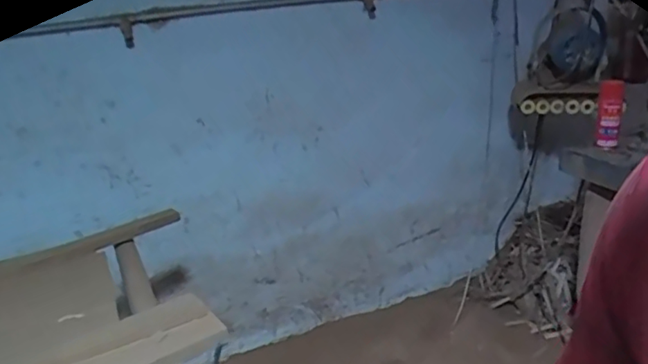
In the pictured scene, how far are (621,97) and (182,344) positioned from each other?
1.51m

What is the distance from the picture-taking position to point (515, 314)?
2393mm

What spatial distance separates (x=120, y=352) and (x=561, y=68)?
181.5 cm

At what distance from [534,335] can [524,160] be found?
876 mm

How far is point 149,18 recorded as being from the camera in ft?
5.44

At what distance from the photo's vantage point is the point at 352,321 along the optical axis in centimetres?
238.0

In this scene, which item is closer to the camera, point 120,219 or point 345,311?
point 120,219

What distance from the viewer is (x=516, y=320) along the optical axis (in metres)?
2.35

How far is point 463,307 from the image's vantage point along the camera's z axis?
2421mm

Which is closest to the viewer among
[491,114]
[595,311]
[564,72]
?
[595,311]

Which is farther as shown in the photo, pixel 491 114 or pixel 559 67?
pixel 491 114

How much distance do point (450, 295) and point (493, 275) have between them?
25.5 centimetres

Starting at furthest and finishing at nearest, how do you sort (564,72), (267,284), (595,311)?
1. (267,284)
2. (564,72)
3. (595,311)

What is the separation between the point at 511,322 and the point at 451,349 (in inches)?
12.31

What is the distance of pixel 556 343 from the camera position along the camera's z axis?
7.202 ft

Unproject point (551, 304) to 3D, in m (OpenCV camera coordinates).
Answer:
(0.982, 0.528, 2.361)

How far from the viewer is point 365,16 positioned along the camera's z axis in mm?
2156

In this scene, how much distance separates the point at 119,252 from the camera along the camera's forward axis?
4.533 ft

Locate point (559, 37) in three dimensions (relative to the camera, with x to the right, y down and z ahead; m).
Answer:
(0.885, -0.546, 2.059)

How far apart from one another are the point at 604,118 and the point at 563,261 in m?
0.92

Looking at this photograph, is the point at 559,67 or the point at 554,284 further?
the point at 554,284

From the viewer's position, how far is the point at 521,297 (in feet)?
8.06

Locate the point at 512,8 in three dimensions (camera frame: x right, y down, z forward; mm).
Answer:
(827, -760, 2396)
